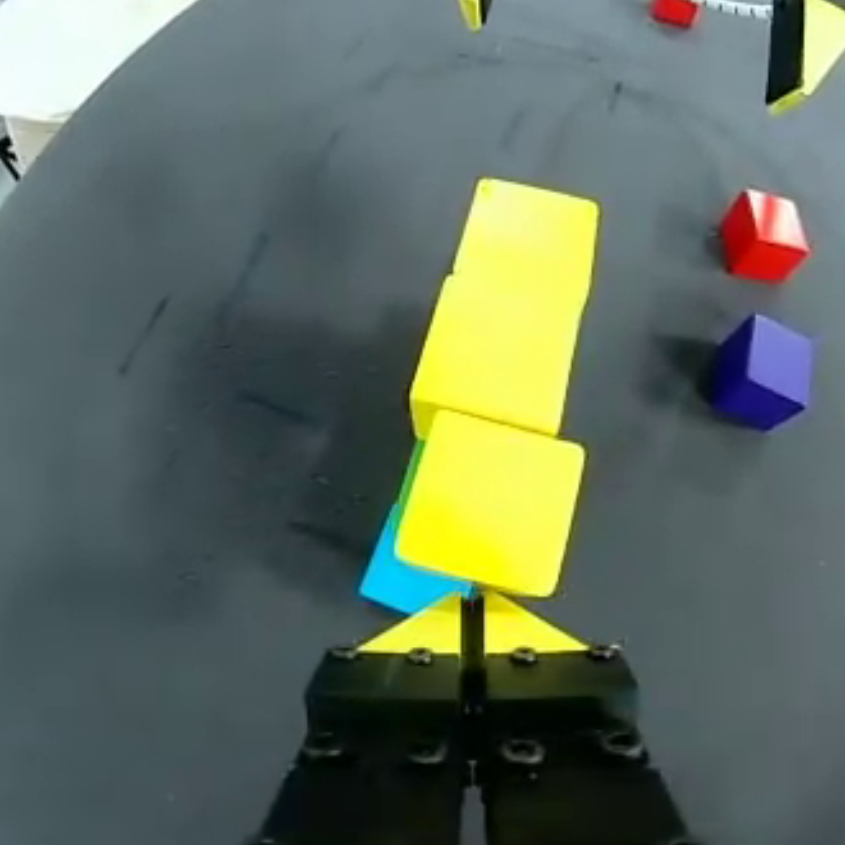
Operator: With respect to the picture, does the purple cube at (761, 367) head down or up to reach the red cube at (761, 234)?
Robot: Up.
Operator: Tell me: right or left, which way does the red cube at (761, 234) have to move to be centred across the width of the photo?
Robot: Left.
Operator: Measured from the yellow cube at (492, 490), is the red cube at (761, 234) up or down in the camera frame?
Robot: Up.
